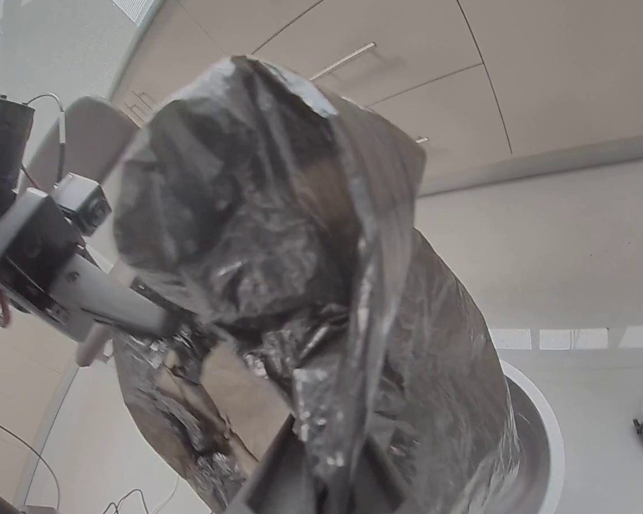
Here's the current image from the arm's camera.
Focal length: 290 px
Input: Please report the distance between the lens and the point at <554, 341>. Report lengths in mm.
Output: The point at <554, 341> sits about 410 millimeters away.
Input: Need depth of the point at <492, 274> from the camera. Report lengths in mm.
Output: Its depth is about 552 millimeters.
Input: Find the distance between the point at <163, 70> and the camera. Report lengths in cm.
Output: It's 61.6 centimeters away.
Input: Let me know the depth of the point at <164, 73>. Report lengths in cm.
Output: Close to 62.4 centimeters.
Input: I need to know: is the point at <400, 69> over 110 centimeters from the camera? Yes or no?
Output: no
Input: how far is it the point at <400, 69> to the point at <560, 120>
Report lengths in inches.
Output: Approximately 12.5 inches.
